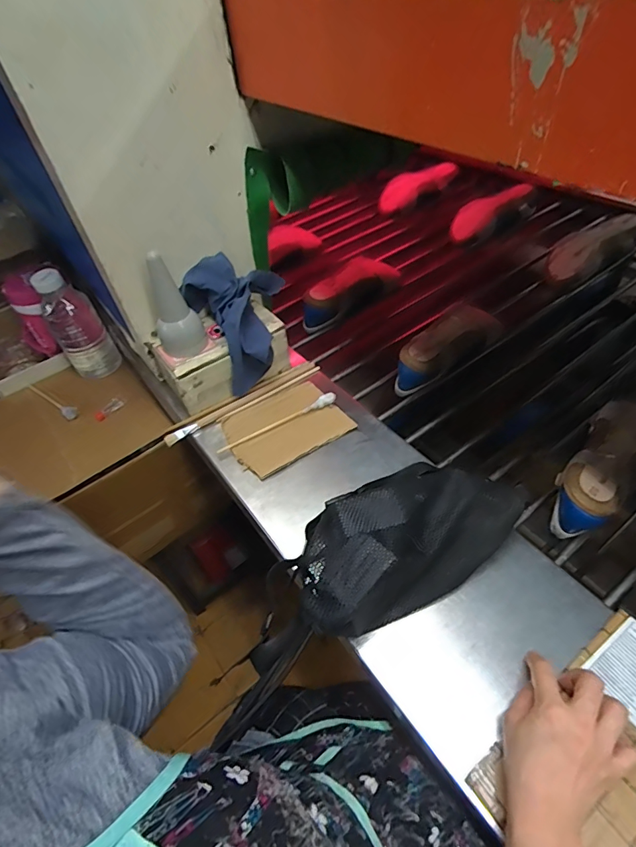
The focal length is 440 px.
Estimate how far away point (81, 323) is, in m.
0.80
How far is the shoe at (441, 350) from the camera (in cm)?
79.3
